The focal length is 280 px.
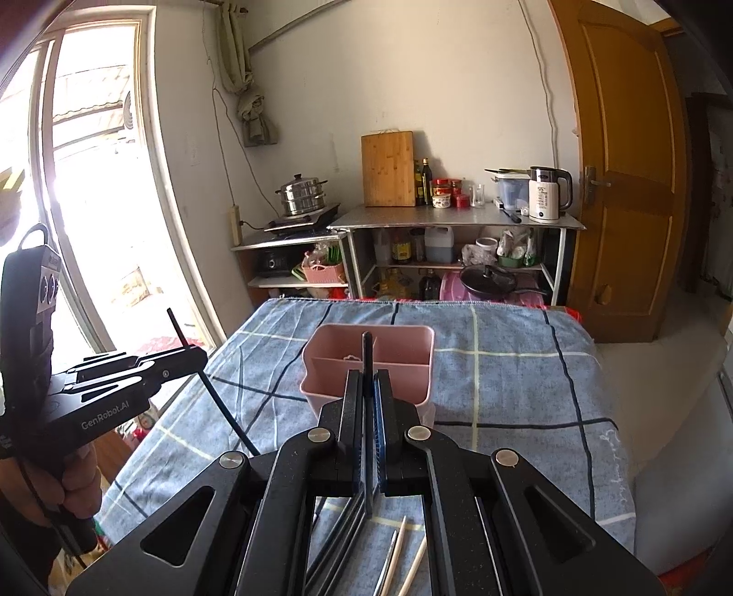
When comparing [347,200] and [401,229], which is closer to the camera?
[401,229]

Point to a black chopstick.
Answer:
[368, 362]

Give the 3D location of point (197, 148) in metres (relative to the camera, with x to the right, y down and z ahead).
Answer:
(-0.921, -0.880, 1.171)

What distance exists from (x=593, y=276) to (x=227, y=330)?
2.104 meters

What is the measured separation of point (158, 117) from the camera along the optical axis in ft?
2.895

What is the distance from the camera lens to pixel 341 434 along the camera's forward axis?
81mm

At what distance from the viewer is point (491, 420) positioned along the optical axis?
13.56 inches

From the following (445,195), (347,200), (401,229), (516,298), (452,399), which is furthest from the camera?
(347,200)

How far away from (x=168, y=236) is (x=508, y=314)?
61.25 inches

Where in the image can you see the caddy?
(412, 339)

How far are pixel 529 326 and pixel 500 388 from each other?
0.606 feet

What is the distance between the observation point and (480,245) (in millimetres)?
1453

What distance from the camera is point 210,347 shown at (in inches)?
63.64

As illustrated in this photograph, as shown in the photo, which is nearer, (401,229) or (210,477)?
(210,477)

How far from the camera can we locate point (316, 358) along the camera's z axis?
340mm

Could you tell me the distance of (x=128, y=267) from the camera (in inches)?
116.71

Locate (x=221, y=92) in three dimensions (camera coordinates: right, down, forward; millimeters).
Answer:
(-875, -1313, 1172)

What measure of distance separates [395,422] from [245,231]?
5.844ft

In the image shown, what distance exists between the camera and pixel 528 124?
1.109 meters
